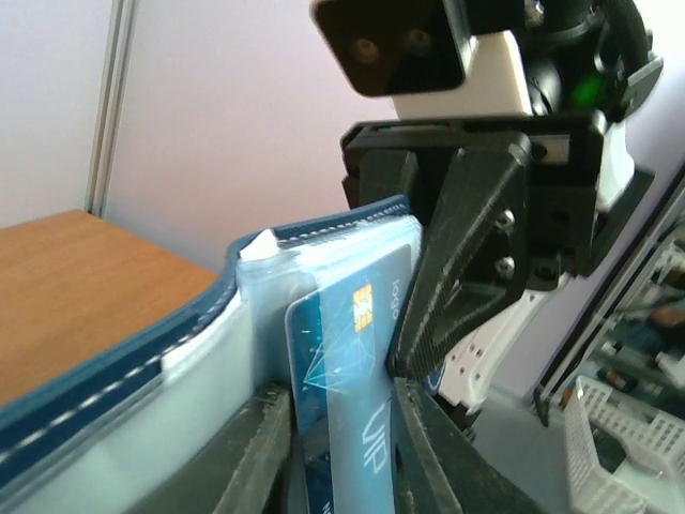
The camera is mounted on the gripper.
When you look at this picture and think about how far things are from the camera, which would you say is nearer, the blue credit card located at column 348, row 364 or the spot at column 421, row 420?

Looks like the spot at column 421, row 420.

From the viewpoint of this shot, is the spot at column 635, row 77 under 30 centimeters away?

yes

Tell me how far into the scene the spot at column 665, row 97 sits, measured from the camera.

62.4 centimeters, roughly.

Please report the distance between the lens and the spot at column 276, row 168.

79.4 centimeters.

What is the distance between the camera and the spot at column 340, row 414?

9.1 centimeters from the camera.

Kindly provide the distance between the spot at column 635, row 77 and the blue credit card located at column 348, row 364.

Looks like 22.6 centimeters.

